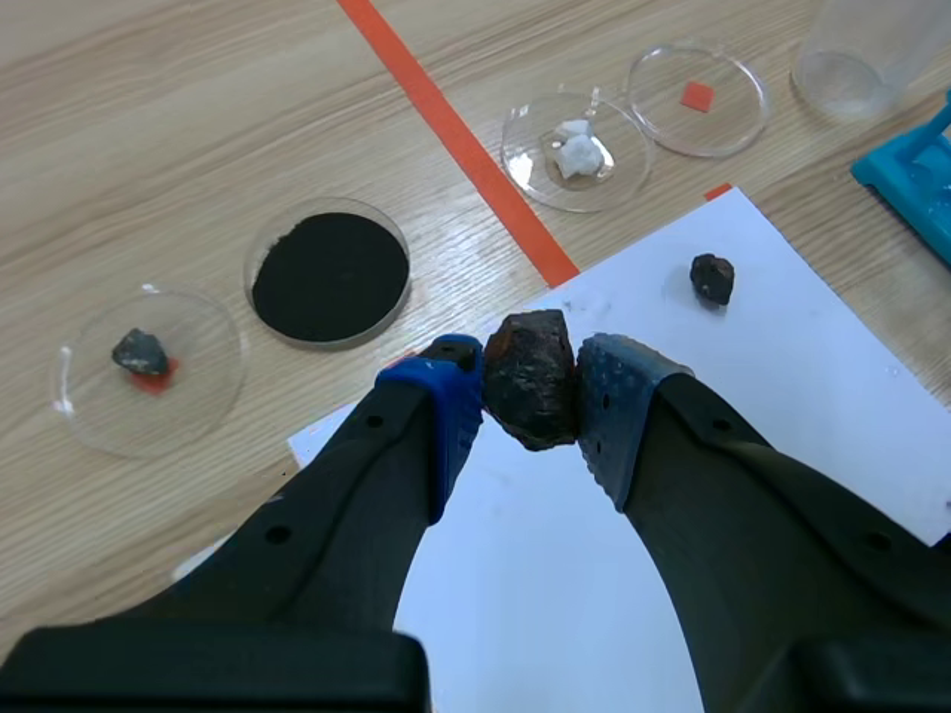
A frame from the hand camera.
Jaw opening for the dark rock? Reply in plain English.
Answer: The physical width of the dark rock comes out to 22 millimetres.
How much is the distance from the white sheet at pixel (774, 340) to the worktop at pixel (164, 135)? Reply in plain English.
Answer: Taking depth into account, the white sheet and the worktop are 376 millimetres apart.
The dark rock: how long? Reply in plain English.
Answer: In the real world, the longest dimension of the dark rock is about 34 millimetres.
